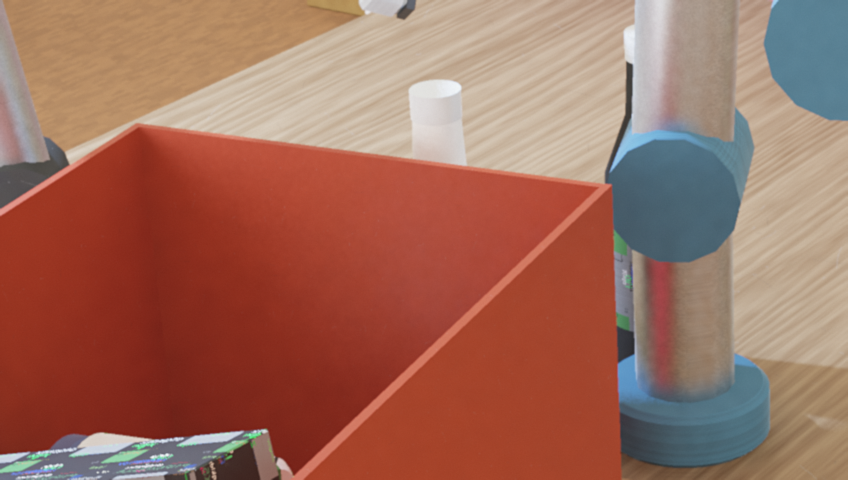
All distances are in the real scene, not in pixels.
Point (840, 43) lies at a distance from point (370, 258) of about 0.35 metres.
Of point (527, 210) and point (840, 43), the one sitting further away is point (527, 210).
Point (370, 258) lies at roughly 1.37 metres from the camera.
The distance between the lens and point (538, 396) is 1.24 metres.
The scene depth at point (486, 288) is 1.35 metres.
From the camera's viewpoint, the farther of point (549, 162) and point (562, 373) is point (549, 162).
